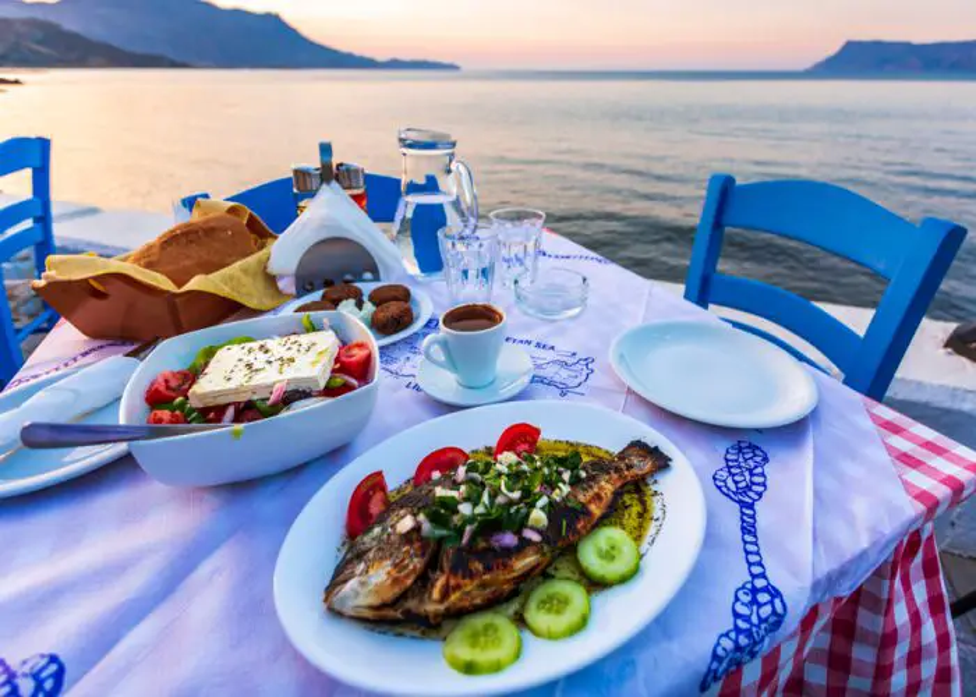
### please estimate depth for the yellow cloth napkin in basket at (214, 283)
Give it in centimeters.
70.6 centimeters

### How long is the glass water carafe at (431, 197) in actual size, in centimeters?
20.3 centimeters

### Pick the nearer of the metal spoon at (102, 434) and the white oval plate at (714, 374).
The metal spoon

### Before I pick it up, is the glass water carafe at (431, 197) wider than 6.4 centimeters?
Yep

### Work out how long the white oval plate at (714, 374) is. Give it in centimeters.
19.7 centimeters

### wondering how long the white bowl at (255, 435) is
Give it in centimeters.
18.3 centimeters

### Can you tell me whether the white bowl at (255, 435) or the glass water carafe at (431, 197) is closer to the camera?
The white bowl

